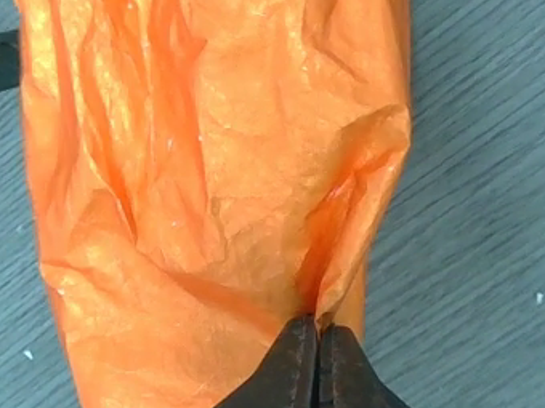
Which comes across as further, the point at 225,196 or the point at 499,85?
the point at 499,85

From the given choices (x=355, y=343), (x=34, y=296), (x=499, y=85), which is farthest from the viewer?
(x=34, y=296)

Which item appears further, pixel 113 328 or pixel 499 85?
pixel 499 85

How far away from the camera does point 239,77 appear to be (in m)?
0.138

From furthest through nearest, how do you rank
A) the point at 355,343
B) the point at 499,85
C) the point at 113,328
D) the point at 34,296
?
the point at 34,296, the point at 499,85, the point at 113,328, the point at 355,343

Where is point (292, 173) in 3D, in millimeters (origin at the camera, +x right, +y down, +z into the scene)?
(4, -6, 134)

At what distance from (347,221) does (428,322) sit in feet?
0.181

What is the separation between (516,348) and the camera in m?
0.172

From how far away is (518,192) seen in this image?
0.570 ft

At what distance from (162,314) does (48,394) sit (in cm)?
7.6

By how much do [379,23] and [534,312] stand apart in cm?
8.6

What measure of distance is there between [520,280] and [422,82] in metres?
0.058

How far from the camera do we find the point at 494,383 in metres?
0.173

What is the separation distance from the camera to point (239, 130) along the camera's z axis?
0.137 meters

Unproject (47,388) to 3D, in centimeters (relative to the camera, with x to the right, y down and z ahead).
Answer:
(-6.5, 5.4, 20.3)

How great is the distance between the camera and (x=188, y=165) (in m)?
0.142

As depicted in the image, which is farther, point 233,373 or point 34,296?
point 34,296

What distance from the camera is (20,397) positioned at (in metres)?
0.205

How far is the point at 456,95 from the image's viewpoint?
0.179 m

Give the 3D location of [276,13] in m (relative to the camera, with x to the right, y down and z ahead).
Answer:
(0.001, -0.037, 0.138)

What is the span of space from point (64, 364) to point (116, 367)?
5.8cm

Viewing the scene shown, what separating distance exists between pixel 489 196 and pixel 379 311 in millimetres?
42

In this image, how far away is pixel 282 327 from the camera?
0.454ft
